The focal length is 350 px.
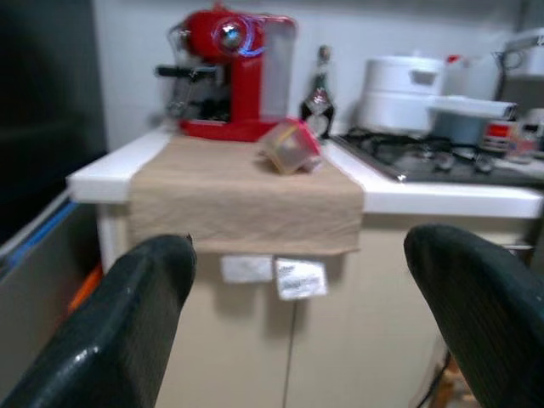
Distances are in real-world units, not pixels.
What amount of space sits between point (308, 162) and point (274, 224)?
5.71 inches

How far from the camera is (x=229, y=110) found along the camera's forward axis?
0.810 metres

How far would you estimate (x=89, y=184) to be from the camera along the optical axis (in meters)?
0.465

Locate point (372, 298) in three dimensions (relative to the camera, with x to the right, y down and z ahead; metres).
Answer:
(0.169, 0.164, 0.599)

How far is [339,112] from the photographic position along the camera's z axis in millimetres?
1032

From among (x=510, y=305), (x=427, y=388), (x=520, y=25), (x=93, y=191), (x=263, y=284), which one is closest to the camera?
(x=510, y=305)

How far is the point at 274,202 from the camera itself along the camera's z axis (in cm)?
48.8

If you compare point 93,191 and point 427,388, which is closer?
point 93,191

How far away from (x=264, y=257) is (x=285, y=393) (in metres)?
0.336

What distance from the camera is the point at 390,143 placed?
29.96 inches

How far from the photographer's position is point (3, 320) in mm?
392

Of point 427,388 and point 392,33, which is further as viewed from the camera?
point 392,33

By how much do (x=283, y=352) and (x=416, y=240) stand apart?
1.938 ft

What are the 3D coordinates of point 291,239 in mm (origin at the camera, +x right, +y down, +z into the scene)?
(24, 50, 505)

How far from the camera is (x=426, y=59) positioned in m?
0.768

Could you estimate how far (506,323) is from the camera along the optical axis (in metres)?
0.061

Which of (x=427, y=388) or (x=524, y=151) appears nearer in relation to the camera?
(x=427, y=388)

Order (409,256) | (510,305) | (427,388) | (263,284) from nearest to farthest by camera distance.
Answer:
1. (510,305)
2. (409,256)
3. (263,284)
4. (427,388)

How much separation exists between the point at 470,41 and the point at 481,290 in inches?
46.58

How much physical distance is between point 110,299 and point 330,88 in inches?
36.42

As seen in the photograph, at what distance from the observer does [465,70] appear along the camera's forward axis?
2.877 feet

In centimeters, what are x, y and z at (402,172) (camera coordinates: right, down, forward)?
(21.5, -5.6, 58.4)

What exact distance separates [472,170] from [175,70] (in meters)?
0.673
